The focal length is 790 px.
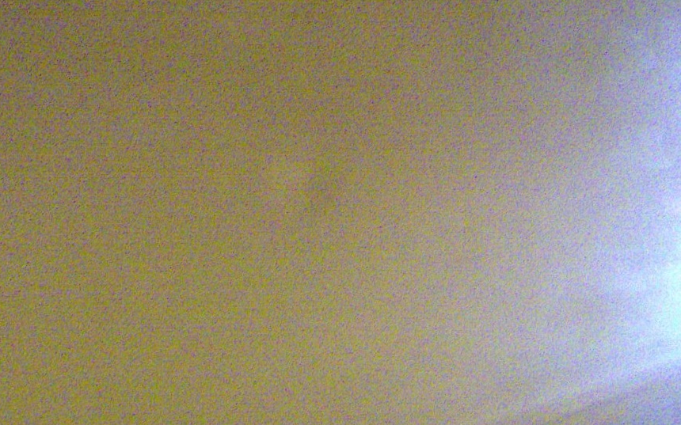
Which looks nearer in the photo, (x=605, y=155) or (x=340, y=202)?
(x=340, y=202)

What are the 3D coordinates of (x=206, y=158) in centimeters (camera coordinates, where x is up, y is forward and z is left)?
(20, 303, 51)

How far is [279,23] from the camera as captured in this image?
3.22m

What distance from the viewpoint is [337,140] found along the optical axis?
3457 mm

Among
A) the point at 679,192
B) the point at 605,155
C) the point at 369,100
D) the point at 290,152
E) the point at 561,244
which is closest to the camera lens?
the point at 290,152

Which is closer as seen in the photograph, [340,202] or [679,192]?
[340,202]

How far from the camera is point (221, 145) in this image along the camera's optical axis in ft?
10.1

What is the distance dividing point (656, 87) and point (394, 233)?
2599 millimetres

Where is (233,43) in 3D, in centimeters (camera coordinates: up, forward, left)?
(65, 310, 42)

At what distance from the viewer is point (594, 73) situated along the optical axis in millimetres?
4761

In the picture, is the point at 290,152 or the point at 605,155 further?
the point at 605,155

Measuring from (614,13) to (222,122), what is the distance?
9.52 ft

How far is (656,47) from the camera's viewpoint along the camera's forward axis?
5130 millimetres

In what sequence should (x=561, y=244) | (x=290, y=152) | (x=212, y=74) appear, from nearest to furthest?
(x=212, y=74) < (x=290, y=152) < (x=561, y=244)

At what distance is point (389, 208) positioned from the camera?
3.60 m

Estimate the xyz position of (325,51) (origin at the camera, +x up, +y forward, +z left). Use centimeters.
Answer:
(68, 339, 6)

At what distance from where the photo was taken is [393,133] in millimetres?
3637

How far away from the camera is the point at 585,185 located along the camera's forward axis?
4656mm

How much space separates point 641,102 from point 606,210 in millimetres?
799

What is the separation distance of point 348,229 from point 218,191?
68 centimetres

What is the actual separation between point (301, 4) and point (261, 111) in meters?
0.49

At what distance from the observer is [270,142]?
3227mm

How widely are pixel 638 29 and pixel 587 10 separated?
58 cm
